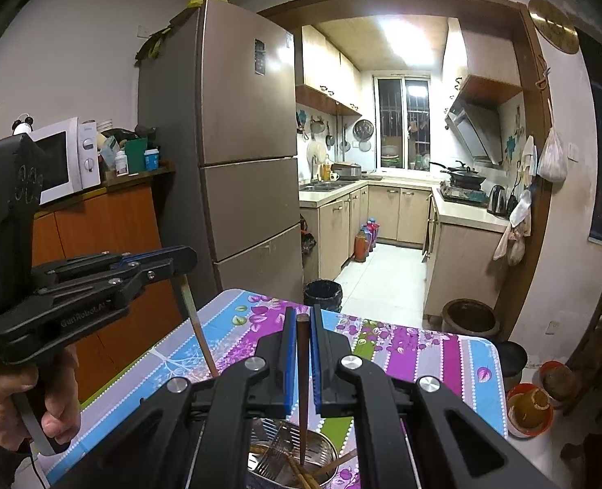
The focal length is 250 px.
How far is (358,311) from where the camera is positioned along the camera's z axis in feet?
5.90

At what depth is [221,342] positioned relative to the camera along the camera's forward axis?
0.52m

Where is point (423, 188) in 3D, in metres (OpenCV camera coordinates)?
(1.374, -0.644, 2.541)

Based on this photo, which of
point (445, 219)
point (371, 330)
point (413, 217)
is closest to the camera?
point (371, 330)

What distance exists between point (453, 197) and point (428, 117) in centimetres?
172.1

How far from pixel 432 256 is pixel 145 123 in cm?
196.8

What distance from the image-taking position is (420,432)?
5.0cm

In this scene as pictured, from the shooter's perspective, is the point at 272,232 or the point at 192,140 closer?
the point at 192,140

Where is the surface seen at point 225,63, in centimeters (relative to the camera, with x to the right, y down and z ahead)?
(-27.0, -65.0, 69.2)

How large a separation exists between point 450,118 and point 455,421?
113.22 inches

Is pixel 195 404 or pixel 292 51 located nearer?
pixel 195 404

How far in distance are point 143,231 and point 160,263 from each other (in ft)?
2.81

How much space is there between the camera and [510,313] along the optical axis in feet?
3.36

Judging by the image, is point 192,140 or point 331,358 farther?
point 192,140

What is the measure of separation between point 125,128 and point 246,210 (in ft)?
2.66

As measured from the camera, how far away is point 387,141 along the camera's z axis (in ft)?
9.96

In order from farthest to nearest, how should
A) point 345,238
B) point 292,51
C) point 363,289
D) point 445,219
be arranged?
point 345,238 > point 363,289 > point 445,219 > point 292,51

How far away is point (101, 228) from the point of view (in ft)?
2.16

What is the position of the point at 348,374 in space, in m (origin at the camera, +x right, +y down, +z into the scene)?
(0.015, 0.041, 0.071)

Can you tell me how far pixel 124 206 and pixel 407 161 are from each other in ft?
10.65

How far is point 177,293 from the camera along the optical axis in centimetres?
101.4

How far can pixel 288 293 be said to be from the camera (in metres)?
1.31

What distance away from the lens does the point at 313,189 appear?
2204 millimetres
